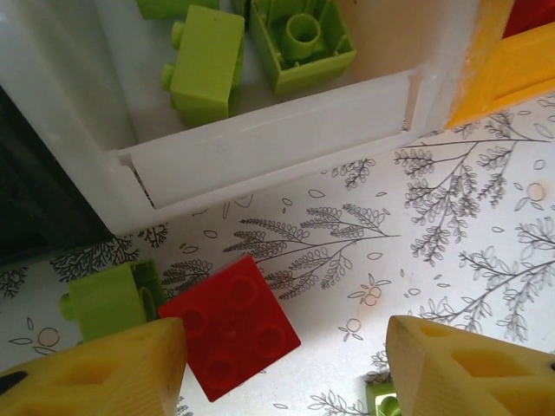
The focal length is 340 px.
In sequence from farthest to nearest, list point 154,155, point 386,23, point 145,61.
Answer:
1. point 145,61
2. point 386,23
3. point 154,155

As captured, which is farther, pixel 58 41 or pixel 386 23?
pixel 386 23

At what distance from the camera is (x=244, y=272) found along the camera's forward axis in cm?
10.1

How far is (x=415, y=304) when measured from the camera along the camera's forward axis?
146mm

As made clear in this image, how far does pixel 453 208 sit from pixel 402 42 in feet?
0.259

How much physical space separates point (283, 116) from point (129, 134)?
6.0cm

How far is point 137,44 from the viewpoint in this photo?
0.459 feet

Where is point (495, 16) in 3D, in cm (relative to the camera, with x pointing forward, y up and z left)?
(9.6, 5.5, -6.2)

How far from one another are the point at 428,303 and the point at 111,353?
127mm

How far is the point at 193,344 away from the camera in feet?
0.317

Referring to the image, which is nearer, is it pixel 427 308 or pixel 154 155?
pixel 154 155

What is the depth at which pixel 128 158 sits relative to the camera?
91 millimetres

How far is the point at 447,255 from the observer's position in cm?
15.1

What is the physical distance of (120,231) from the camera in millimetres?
104

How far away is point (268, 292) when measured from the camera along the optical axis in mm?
102

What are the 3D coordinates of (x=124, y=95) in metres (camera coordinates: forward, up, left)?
(0.136, 0.046, 0.063)

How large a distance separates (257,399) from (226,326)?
5.6 centimetres
